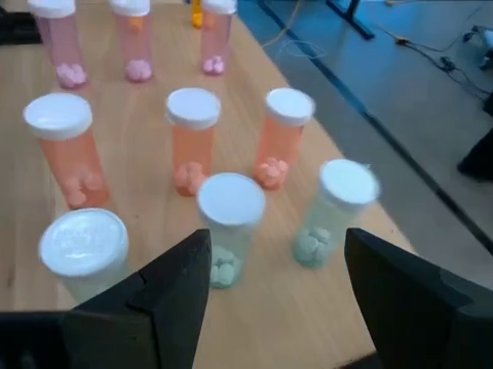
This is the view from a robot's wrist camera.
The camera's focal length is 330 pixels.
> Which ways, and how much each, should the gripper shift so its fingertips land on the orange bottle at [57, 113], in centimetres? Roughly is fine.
Move the gripper 10 cm left, 3 cm up and 5 cm forward.
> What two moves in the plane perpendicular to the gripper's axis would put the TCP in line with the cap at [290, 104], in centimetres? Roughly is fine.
The alignment correction needed for the cap at [290, 104] in the gripper frame is 1 cm right and 3 cm up.
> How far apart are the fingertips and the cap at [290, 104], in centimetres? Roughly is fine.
10 cm.
